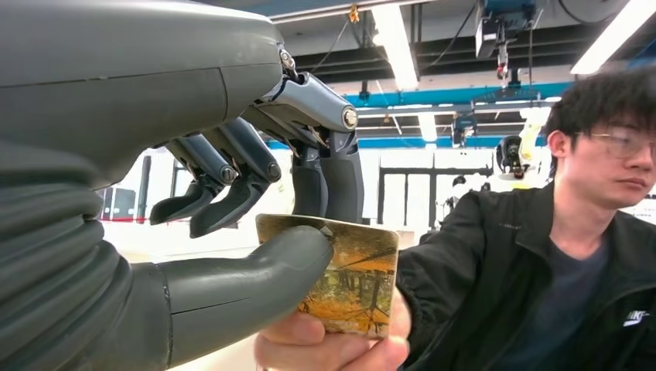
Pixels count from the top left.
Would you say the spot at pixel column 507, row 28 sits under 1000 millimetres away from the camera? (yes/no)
No
